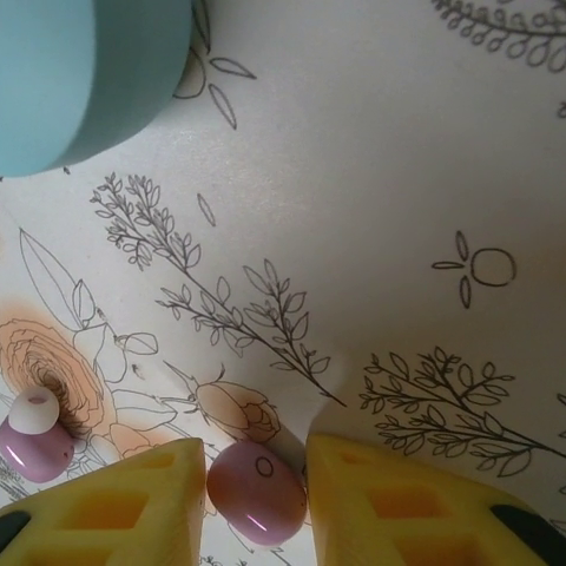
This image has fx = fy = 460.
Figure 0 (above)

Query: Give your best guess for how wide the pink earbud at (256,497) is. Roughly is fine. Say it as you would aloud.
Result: Two centimetres
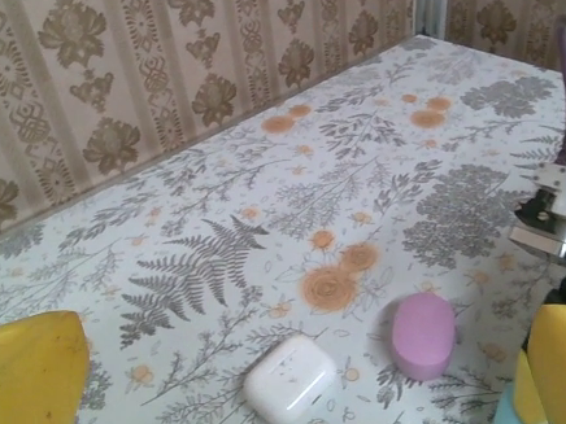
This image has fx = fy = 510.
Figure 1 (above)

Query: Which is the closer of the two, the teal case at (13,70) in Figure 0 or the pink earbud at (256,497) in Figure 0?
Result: The teal case
